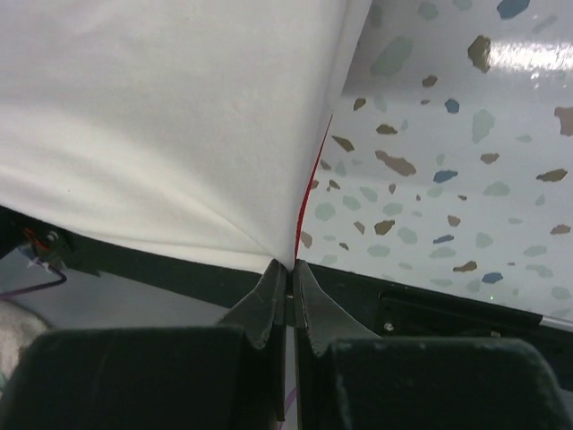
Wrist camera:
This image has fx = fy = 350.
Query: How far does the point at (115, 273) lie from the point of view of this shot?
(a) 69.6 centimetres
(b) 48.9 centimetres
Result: b
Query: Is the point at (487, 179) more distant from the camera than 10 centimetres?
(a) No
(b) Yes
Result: b
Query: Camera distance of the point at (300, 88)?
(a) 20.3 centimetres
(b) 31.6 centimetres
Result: a
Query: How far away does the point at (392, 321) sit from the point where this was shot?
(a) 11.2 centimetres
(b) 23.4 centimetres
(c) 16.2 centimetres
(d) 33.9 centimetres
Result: d
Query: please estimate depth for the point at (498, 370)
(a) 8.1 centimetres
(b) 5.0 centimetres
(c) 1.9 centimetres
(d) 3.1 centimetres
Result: d
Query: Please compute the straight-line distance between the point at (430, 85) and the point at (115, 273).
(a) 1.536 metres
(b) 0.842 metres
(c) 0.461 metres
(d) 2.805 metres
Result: c
